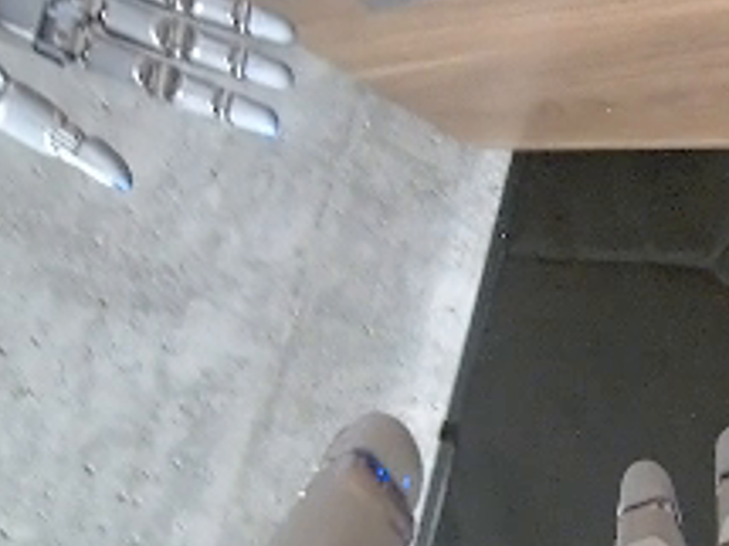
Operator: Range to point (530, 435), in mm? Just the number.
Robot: 782
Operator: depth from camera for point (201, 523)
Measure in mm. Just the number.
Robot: 883
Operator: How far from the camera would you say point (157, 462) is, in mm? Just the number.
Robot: 865
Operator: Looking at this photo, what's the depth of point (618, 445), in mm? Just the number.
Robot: 654
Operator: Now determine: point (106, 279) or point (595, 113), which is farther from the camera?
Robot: point (106, 279)
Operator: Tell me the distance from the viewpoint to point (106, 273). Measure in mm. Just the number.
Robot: 844
